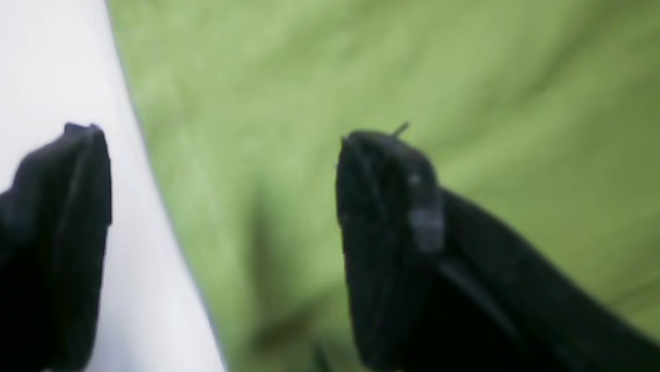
Tell me if the point at (47, 129) is beyond 40 centimeters from the camera. Return a boolean. false
Say the depth of the point at (401, 187). Report lengths in cm. No need to be exact. Just the number. 8
Looking at this photo, would you say the point at (450, 152) is nearer to the camera than the point at (254, 233)? Return a boolean. false
